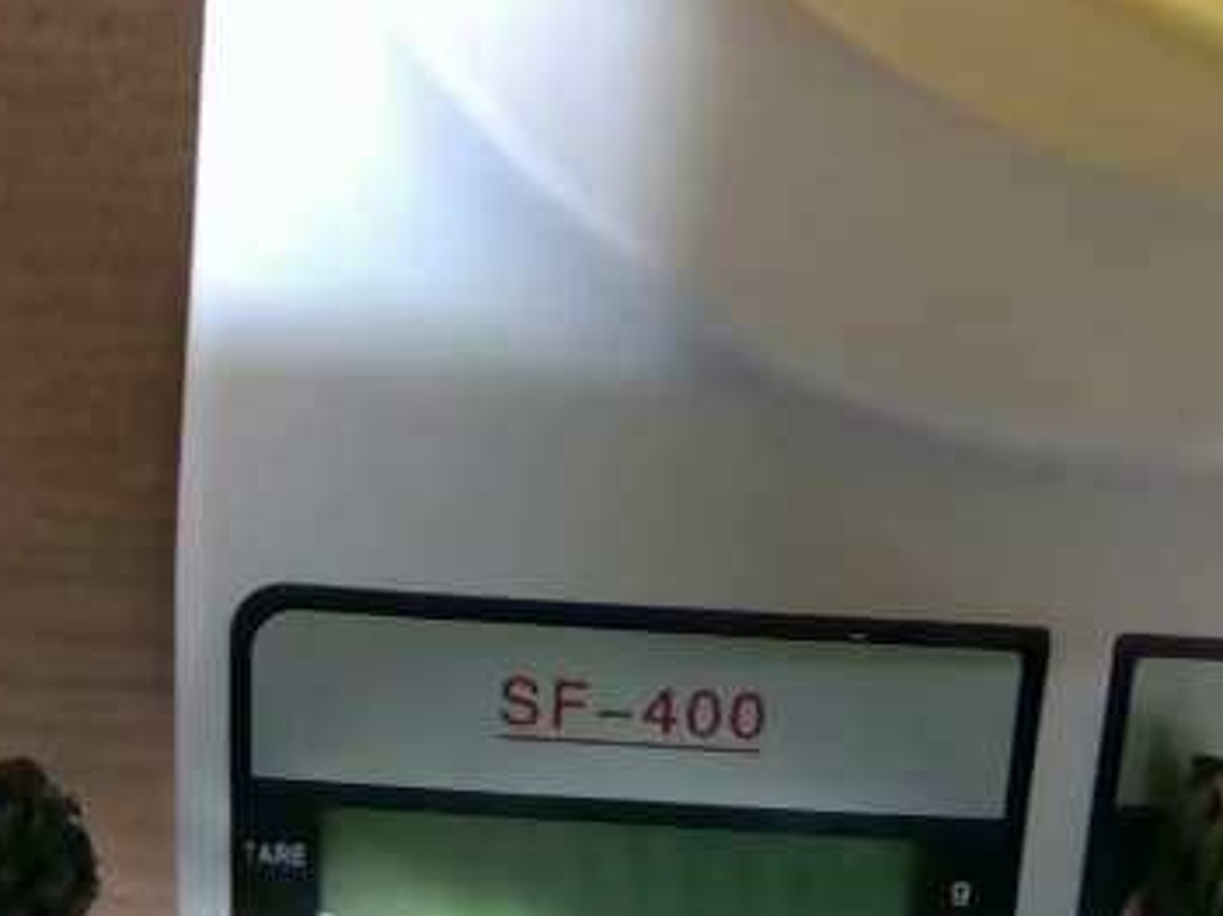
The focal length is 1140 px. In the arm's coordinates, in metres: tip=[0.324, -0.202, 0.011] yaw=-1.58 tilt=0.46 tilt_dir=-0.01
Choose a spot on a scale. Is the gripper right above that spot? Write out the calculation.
Scale: at (587, 524)
Going straight down, the gripper lands at: (617, 845)
Error right in the picture ≈ -0.003 m
Error up in the picture ≈ 0.027 m
Picture right, in the arm's axes = (cos(yaw), sin(yaw)) = (cos(-1.58), sin(-1.58)) = (-0.009, -1.000)
Picture up, in the arm's axes = (-sin(yaw), cos(yaw)) = (1.000, -0.009)
Move = error right × picture right + error up × picture up = -0.003 × (-0.009, -1.000) + 0.027 × (1.000, -0.009) = (0.027, 0.003) m
New position = tip + move = (0.324, -0.202) + (0.027, 0.003) = (0.351, -0.199) m
Distance to move = √(0.027² + 0.003²) = 0.027 m
Lined up (within 0.02 m)? 0.027 ≥ 0.02, so no
